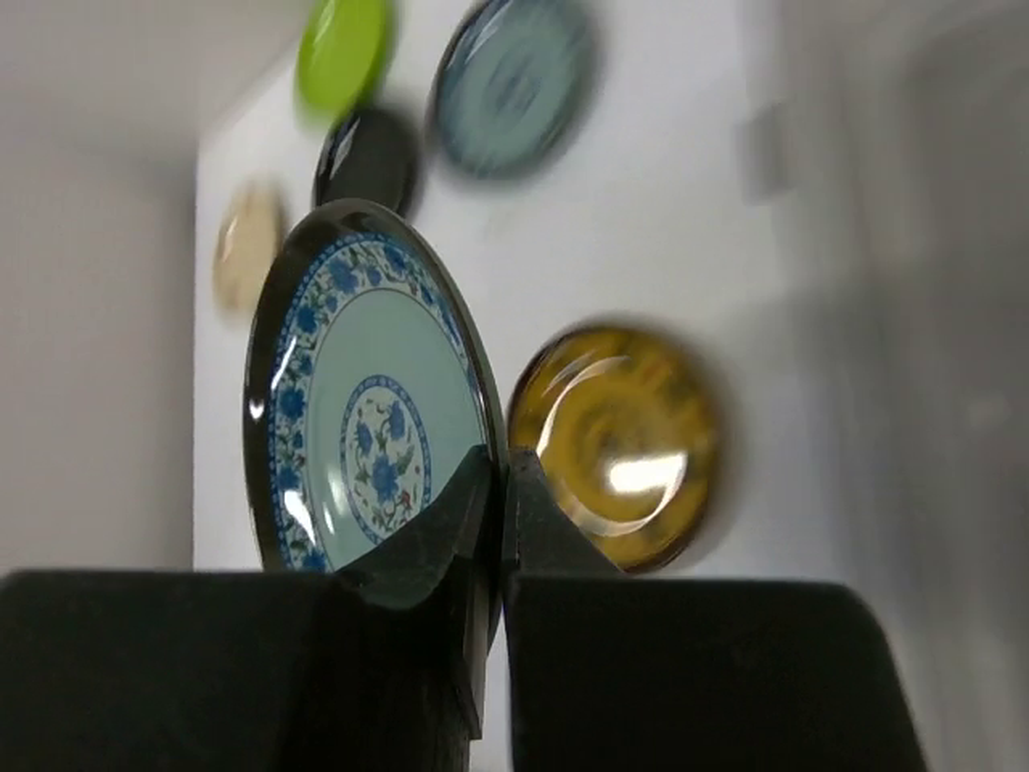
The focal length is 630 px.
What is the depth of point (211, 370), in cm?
77.1
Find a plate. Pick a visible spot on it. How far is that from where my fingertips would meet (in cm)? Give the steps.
Where the fingertips would meet: pixel (503, 462), depth ≈ 14.9 cm
Plate: pixel (613, 406), depth ≈ 37.9 cm
Forward = object depth - fingertip depth = 37.9 - 14.9 = 23.0 cm
Right of the fingertips ≈ 5.6 cm
Down from the fingertips ≈ -0.4 cm
Total distance = √(forward² + right² + down²) = √(23.0² + 5.6² + (-0.4)²) = 23.7 cm
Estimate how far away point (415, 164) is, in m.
0.526
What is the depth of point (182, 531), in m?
0.818
